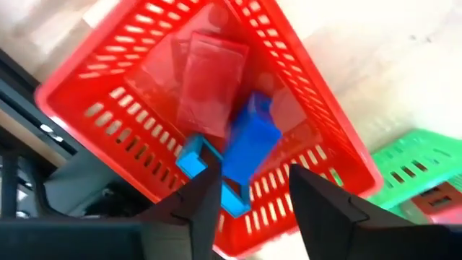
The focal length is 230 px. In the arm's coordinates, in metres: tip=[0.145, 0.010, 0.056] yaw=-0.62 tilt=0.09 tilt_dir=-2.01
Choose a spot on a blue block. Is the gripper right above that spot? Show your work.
Blue block: pixel (249, 145)
Where the gripper would land: (251, 155)
Offset right in the image ≈ -0.001 m
Offset up in the image ≈ 0.005 m
Image right, in the arm's axes = (cos(yaw), sin(yaw)) = (cos(-0.62), sin(-0.62)) = (0.814, -0.581)
Image up, in the arm's axes = (-sin(yaw), cos(yaw)) = (0.581, 0.814)
Move = offset right * image right + offset up * image up = -0.001 * (0.814, -0.581) + 0.005 * (0.581, 0.814) = (0.002, 0.005) m
Goal = tip + move = (0.145, 0.010) + (0.002, 0.005) = (0.147, 0.015) m
Distance to move = sqrt(0.002^2 + 0.005^2) = 0.005 m
Lined up (within 0.02 m)? 0.005 < 0.02, so yes
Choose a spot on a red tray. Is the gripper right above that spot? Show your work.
Red tray: pixel (116, 102)
Where the gripper would land: (251, 155)
Offset right in the image ≈ -0.083 m
Offset up in the image ≈ 0.020 m
Image right, in the arm's axes = (cos(yaw), sin(yaw)) = (cos(-0.62), sin(-0.62)) = (0.814, -0.581)
Image up, in the arm's axes = (-sin(yaw), cos(yaw)) = (0.581, 0.814)
Move = offset right * image right + offset up * image up = -0.083 * (0.814, -0.581) + 0.020 * (0.581, 0.814) = (-0.056, 0.065) m
Goal = tip + move = (0.145, 0.010) + (-0.056, 0.065) = (0.089, 0.075) m
Distance to move = sqrt((-0.056)^2 + 0.065^2) = 0.086 m
Lined up (within 0.02 m)? 0.086 >= 0.02, so no
